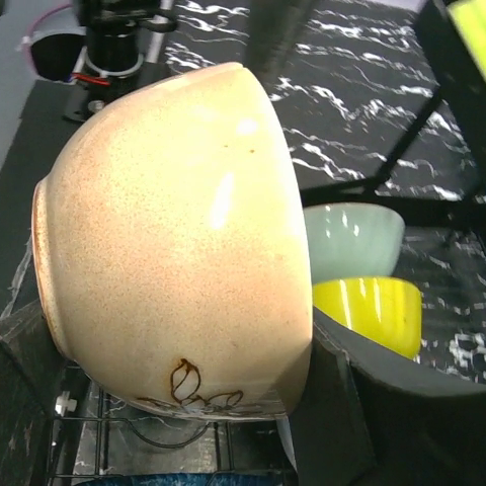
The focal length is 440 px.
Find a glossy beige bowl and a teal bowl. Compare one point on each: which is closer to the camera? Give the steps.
Glossy beige bowl: at (169, 227), depth ~ 9.7 cm
Teal bowl: at (354, 230), depth ~ 30.1 cm
Comparison: 9.7 < 30.1
Closer: glossy beige bowl
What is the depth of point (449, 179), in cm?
51.3
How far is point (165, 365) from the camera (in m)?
0.105
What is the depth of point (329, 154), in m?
0.503
